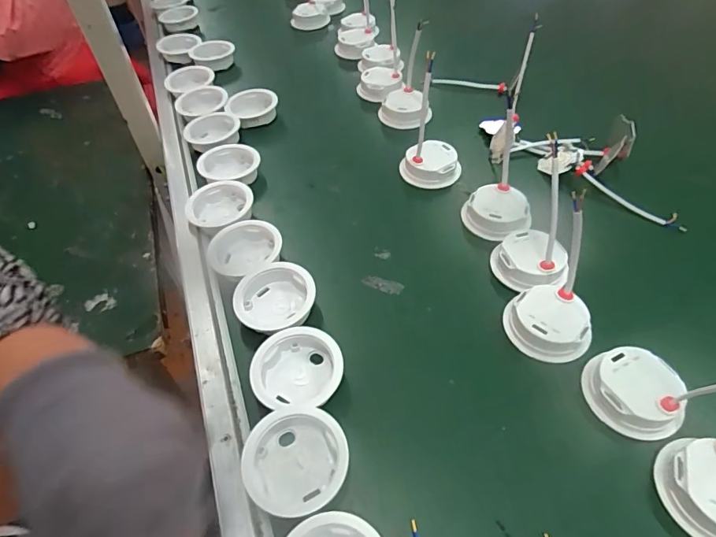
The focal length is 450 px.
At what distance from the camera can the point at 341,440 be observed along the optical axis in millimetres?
326

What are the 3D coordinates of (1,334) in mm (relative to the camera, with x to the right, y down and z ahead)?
(-194, 36, 246)

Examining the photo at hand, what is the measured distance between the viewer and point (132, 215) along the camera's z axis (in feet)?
1.831

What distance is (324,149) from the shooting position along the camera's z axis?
0.603 metres

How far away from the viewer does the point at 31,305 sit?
0.270 metres

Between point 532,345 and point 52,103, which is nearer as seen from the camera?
point 532,345

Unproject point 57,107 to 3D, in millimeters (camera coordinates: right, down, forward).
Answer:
(-488, -261, 734)

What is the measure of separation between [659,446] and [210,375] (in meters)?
0.349

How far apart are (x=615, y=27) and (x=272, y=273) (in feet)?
5.922

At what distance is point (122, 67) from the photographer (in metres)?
0.532

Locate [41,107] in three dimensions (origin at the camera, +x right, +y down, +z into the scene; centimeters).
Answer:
(-50.7, -25.8, 72.5)

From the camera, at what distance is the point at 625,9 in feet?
5.241

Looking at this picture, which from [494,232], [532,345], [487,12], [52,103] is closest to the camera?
[532,345]

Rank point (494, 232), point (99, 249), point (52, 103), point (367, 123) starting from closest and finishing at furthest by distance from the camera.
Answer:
point (494, 232) < point (99, 249) < point (367, 123) < point (52, 103)

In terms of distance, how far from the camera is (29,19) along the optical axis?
27.15 inches

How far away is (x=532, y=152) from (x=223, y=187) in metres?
0.376

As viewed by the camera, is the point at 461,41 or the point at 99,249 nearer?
the point at 99,249

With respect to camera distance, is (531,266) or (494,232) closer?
(531,266)

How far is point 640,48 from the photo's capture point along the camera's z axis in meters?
1.610

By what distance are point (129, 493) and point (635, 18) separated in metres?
2.018

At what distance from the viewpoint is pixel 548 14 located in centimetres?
164.5

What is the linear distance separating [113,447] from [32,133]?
0.688 metres

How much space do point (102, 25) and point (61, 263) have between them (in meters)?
0.266
